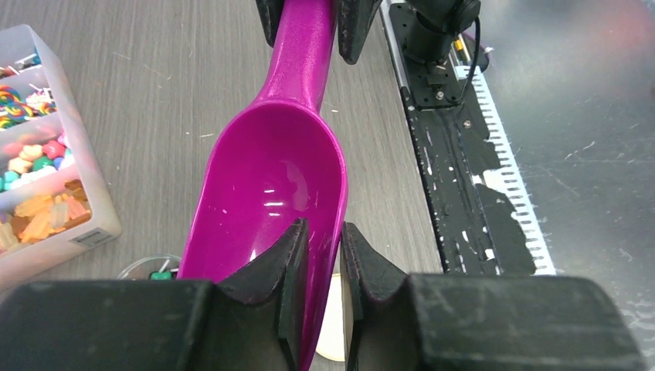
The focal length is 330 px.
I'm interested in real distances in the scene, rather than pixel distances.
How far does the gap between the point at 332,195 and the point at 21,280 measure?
393mm

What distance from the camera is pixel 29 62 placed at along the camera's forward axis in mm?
435

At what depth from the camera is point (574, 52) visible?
0.52m

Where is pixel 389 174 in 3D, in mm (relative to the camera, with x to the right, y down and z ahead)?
(79, -17, 423)

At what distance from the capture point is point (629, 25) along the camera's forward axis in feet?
1.82

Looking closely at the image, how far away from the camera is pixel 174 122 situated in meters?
0.43

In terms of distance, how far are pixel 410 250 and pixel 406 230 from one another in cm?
2.4

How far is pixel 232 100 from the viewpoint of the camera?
45.1 cm

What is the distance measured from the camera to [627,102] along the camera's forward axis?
0.49 m

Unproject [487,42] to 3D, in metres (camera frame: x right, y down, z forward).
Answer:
(0.251, -0.227, 0.520)

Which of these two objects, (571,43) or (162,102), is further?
(571,43)

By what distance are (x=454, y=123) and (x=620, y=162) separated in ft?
0.76

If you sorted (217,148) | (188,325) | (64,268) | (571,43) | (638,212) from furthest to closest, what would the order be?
(571,43) → (638,212) → (64,268) → (217,148) → (188,325)

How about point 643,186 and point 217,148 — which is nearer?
point 217,148

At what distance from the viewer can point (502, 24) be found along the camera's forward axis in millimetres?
538

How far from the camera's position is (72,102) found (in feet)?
1.38

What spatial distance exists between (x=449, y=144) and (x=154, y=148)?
15.08 inches

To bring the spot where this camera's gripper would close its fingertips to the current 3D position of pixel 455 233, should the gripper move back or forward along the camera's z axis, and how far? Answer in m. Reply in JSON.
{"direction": "forward", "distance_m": 0.248}

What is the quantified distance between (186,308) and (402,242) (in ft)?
1.23

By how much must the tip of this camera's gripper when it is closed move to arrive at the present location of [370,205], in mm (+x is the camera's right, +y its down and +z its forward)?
(55, 3, 256)

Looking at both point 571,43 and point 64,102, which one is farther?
point 571,43

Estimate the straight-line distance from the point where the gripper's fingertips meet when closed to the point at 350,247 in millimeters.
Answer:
44

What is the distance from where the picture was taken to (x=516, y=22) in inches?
21.32

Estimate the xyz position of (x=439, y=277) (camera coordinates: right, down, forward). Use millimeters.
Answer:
(12, 9, 34)

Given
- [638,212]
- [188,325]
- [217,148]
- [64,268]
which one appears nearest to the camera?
[188,325]

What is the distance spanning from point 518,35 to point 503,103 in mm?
146

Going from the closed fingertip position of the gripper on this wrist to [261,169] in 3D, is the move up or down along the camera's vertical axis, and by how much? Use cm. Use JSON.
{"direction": "up", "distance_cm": 2.6}
